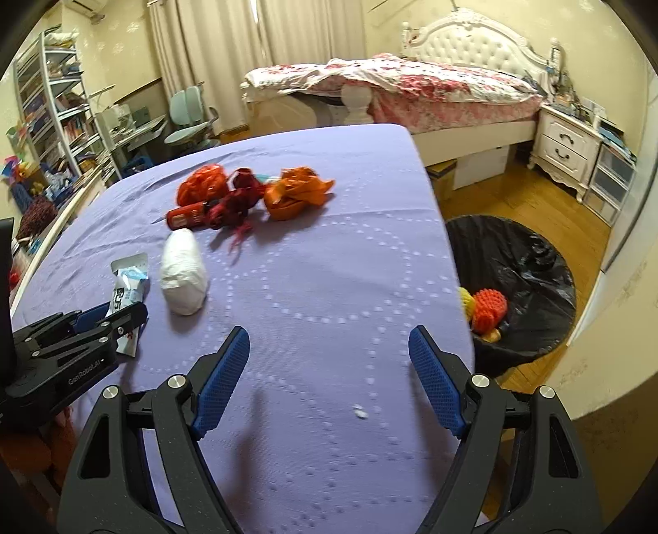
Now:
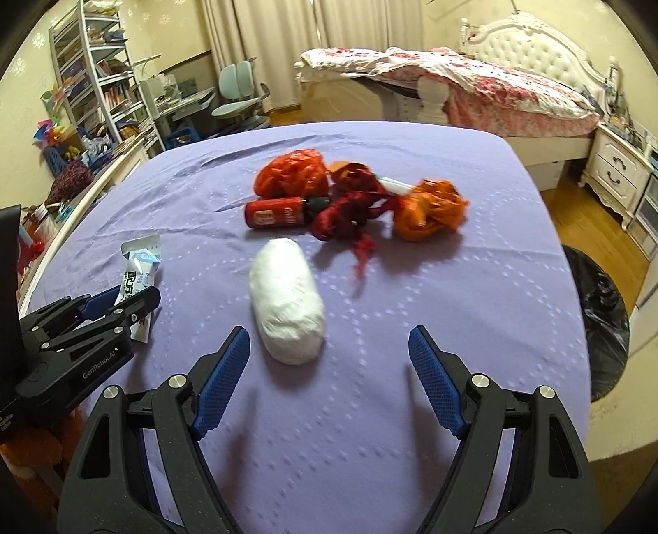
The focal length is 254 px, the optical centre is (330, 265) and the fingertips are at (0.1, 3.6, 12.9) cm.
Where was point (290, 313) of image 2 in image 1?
[173, 270]
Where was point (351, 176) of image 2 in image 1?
[235, 178]
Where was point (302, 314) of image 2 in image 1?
[180, 270]
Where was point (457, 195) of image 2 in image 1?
[313, 176]
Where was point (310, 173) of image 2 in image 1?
[210, 182]
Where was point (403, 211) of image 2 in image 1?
[264, 196]
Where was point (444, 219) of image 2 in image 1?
[299, 196]
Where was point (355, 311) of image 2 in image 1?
[231, 274]
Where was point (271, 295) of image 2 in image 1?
[164, 262]
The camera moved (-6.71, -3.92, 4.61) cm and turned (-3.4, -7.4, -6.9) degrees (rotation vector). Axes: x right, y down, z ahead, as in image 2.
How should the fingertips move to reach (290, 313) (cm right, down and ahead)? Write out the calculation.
In image 1: (173, 270)
Lens distortion: too large to triangulate
Estimated depth ≈ 11.5 cm
Right of the camera = (x − centre x) × depth ÷ focal length = (290 − 330) × 11.5 ÷ 254 = -1.8 cm
Down from the camera = (y − centre y) × depth ÷ focal length = (313 − 265) × 11.5 ÷ 254 = 2.2 cm
From the fingertips = (right, down, depth) − fingertips = (-1.8, 2.2, 11.5) − (0.1, 3.6, 12.9) = (-1.9, -1.4, -1.4) cm
Would the fingertips close on that exact spot? maybe
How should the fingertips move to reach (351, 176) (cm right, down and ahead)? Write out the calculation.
In image 1: (235, 178)
Lens distortion: too large to triangulate
Estimated depth ≈ 18.7 cm
Right of the camera ≈ 1.6 cm
Down from the camera ≈ -6.9 cm
From the fingertips = (right, down, depth) − fingertips = (1.6, -6.9, 18.7) − (0.1, 3.6, 12.9) = (1.5, -10.5, 5.8) cm
Would the fingertips close on that exact spot? no
